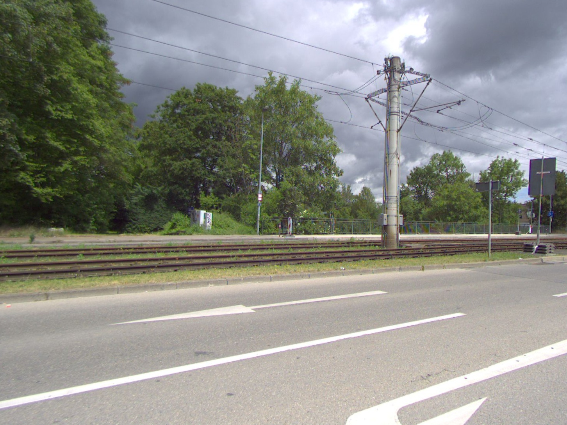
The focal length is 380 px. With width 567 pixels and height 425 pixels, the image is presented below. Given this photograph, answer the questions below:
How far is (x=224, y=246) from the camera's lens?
15.4 metres

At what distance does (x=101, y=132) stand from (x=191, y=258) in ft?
43.4

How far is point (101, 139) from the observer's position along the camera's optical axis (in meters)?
24.4

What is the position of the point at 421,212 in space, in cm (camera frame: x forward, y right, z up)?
(4994, 1814, 3)

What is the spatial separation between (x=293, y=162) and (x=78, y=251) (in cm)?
1994

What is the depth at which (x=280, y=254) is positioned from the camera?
12.8m

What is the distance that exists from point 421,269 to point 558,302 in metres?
4.01

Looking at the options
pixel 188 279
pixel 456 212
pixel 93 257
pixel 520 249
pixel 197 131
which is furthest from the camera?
pixel 456 212

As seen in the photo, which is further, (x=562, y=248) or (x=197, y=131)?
(x=197, y=131)

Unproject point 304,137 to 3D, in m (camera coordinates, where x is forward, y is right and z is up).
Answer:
(30.99, 1.65, 5.82)

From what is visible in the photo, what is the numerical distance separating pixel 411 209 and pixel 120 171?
4281 cm

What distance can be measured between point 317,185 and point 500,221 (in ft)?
89.7

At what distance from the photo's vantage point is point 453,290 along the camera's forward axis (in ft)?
25.2

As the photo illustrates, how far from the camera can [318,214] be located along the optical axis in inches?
1146

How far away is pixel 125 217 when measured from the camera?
3558 centimetres

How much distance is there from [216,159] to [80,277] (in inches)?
1263

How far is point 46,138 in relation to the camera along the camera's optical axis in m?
19.4

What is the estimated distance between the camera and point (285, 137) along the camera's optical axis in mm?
31188

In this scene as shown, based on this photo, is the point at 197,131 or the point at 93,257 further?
the point at 197,131

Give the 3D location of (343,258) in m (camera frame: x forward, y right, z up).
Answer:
(12.23, 1.91, -1.42)

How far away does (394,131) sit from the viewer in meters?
17.6

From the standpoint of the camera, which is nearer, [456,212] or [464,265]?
[464,265]

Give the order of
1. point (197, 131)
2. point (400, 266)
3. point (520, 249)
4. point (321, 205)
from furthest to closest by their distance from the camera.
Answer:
point (197, 131) > point (321, 205) > point (520, 249) > point (400, 266)
